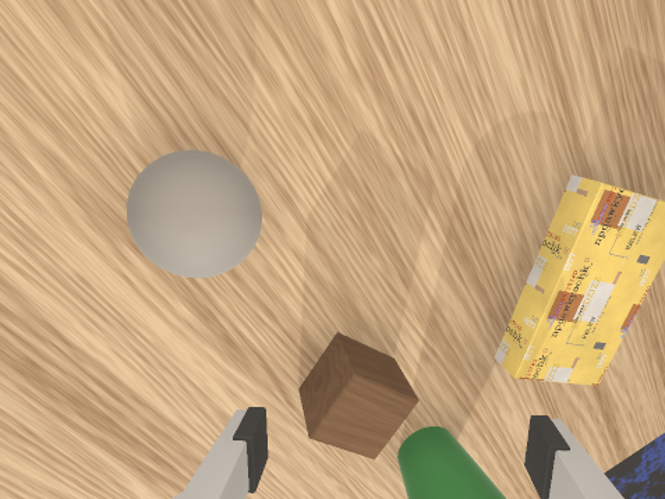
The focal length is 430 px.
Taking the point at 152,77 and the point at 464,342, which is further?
the point at 464,342

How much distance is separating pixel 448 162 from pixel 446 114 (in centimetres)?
3.2

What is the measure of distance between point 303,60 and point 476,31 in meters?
0.114

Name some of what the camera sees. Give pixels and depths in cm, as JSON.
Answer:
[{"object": "cube", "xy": [356, 397], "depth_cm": 29.0}, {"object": "box", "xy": [587, 282], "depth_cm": 32.9}, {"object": "ball", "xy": [194, 213], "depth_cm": 21.9}]

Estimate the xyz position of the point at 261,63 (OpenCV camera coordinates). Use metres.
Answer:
(-0.041, -0.109, 0.267)

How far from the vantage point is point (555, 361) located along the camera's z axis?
35.2 centimetres

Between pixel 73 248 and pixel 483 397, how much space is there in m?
0.351

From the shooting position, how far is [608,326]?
0.351 metres

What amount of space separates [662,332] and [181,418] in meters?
0.462

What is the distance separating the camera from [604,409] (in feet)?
1.431

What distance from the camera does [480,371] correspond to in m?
0.382

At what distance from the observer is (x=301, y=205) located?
0.299m

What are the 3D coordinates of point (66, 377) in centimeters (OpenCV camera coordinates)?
(-18.1, 8.8, 30.7)

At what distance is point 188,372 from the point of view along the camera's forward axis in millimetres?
324

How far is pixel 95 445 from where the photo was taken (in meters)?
0.329

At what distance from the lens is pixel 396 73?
0.283 metres
